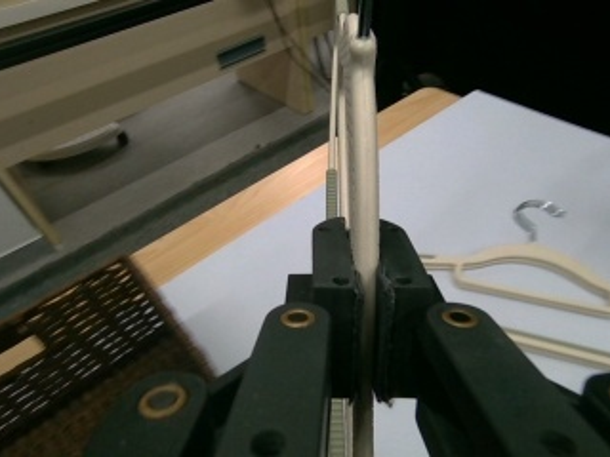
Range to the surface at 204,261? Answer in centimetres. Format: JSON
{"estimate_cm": 49.7}
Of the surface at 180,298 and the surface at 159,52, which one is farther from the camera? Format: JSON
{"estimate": "surface at 159,52"}
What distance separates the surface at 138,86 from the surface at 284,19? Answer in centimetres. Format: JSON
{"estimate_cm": 60.8}
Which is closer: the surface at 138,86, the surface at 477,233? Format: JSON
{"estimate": "surface at 477,233"}
